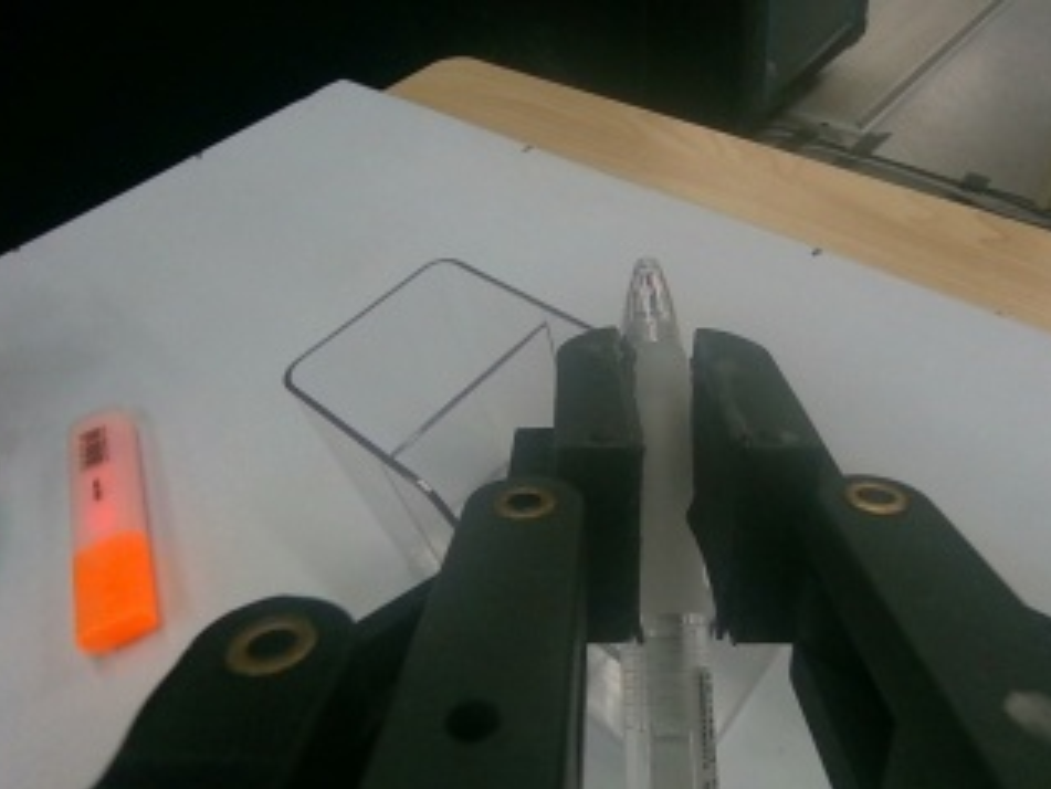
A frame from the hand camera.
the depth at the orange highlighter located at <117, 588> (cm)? 25.4 centimetres
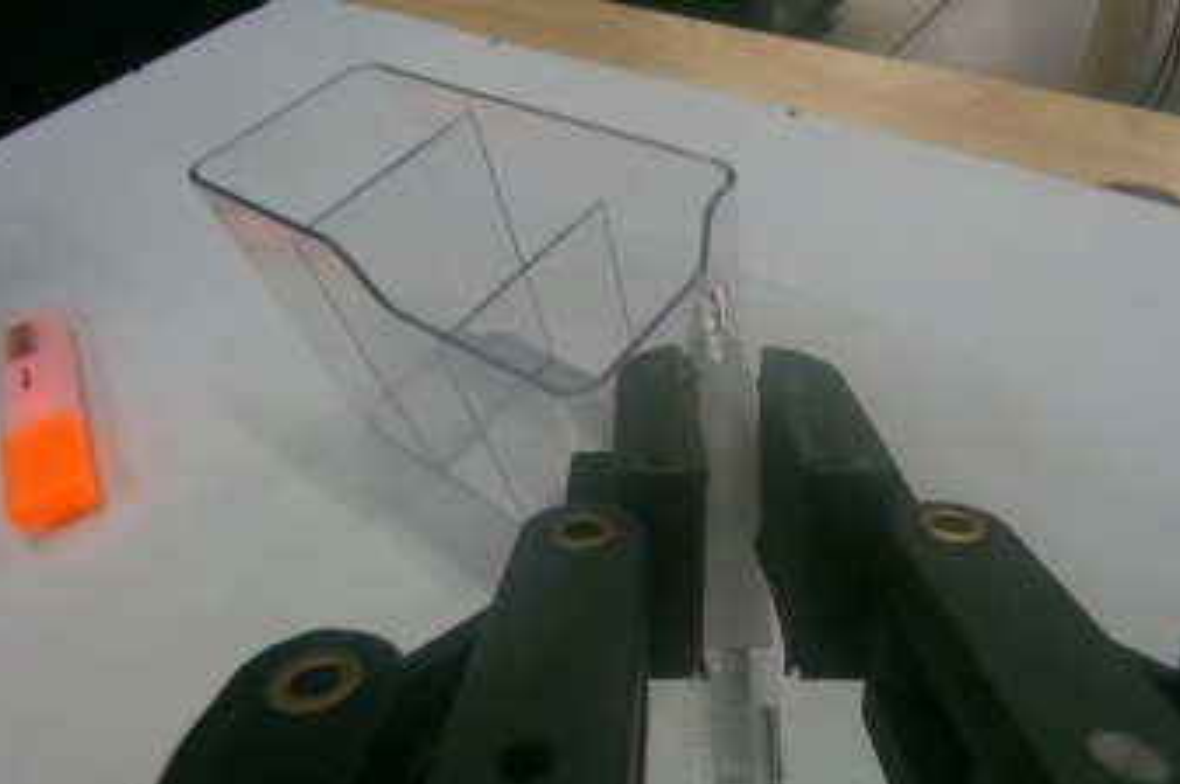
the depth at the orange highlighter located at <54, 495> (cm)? 24.4 centimetres
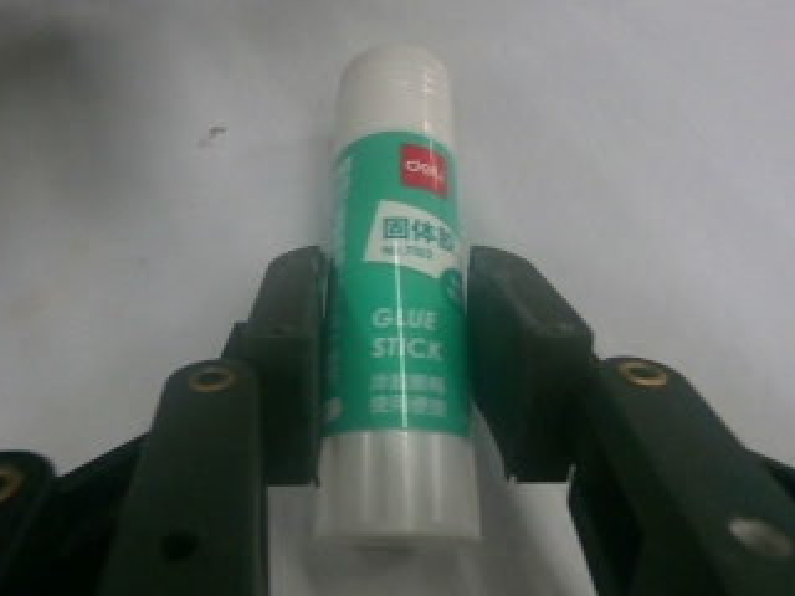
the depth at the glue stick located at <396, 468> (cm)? 7.0 centimetres
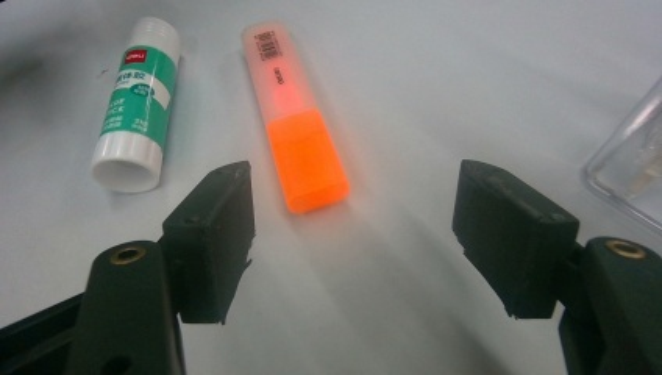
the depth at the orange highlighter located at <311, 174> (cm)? 12.6 centimetres
